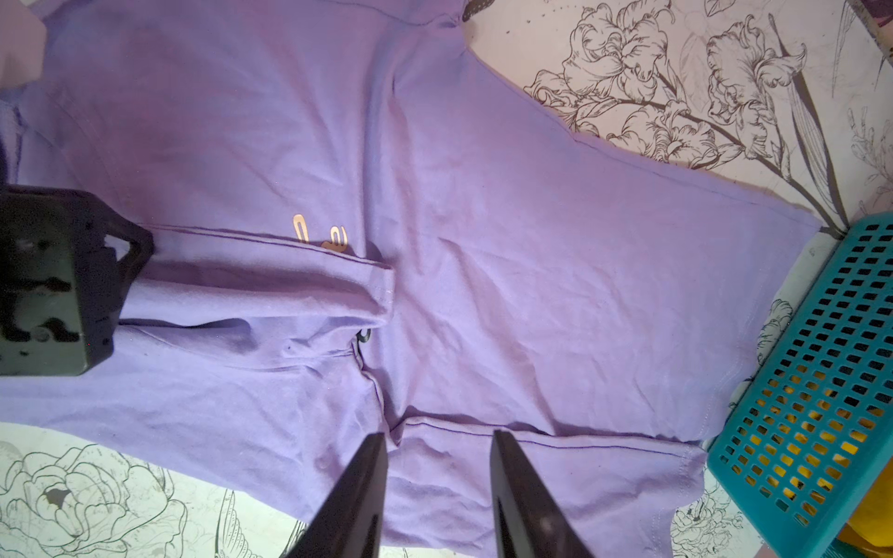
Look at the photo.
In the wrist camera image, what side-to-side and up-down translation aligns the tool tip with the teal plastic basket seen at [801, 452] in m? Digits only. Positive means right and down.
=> [0.301, 0.153]
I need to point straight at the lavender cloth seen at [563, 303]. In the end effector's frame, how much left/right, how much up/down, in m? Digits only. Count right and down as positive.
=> [0.104, 0.053]
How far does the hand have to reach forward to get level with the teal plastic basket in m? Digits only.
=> 0.112
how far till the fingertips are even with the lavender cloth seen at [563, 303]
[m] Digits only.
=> 0.168
